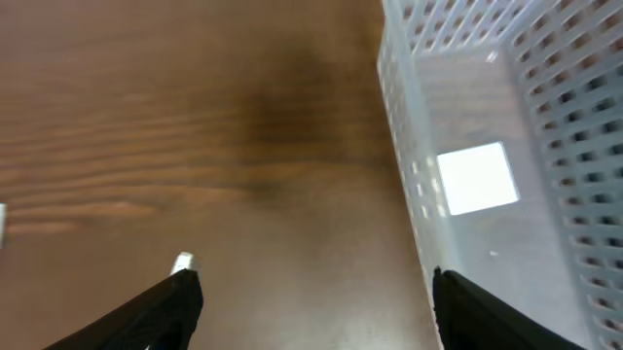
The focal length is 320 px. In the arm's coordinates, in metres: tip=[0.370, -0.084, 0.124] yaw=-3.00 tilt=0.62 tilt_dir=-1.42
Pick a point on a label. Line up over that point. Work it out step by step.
Label: pixel (475, 179)
Where the gripper would land: (312, 252)
Error right in the image ≈ 0.121 m
Error up in the image ≈ 0.054 m
Image right, in the arm's axes = (cos(yaw), sin(yaw)) = (cos(-3.00), sin(-3.00)) = (-0.990, -0.141)
Image up, in the arm's axes = (-sin(yaw), cos(yaw)) = (0.141, -0.990)
Move = error right × image right + error up × image up = 0.121 × (-0.990, -0.141) + 0.054 × (0.141, -0.990) = (-0.112, -0.071) m
Goal = tip + move = (0.370, -0.084) + (-0.112, -0.071) = (0.258, -0.155) m
Length of the move = √((-0.112)² + (-0.071)²) = 0.133 m
Lined up before moving (within 0.02 m)? 0.133 ≥ 0.02, so no
